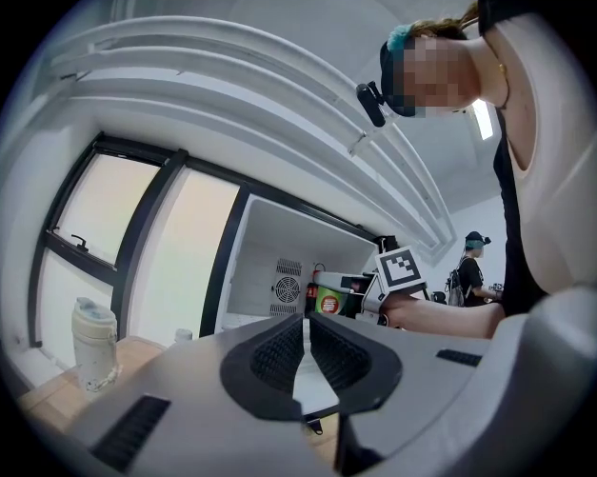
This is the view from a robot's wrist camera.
Seen from the camera, the can at <328, 299> lies at a depth of ten inches.
From the spot at <391, 191> to the can at <328, 299> it is fifty-six inches.
Comparing the spot at <267, 181> and the spot at <230, 268>, the smaller distance from the camera belongs to the spot at <230, 268>.
